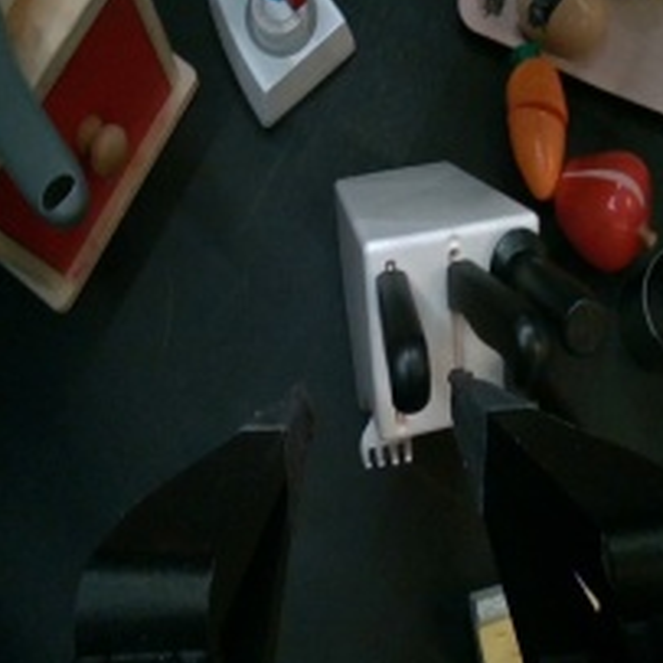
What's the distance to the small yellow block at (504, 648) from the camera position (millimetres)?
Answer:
246
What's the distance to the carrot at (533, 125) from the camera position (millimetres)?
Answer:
290
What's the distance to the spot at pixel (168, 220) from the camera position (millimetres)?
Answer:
318
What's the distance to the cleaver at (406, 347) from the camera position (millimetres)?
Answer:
145
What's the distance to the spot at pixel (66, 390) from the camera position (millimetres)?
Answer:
305
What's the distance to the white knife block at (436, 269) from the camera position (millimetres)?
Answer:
184
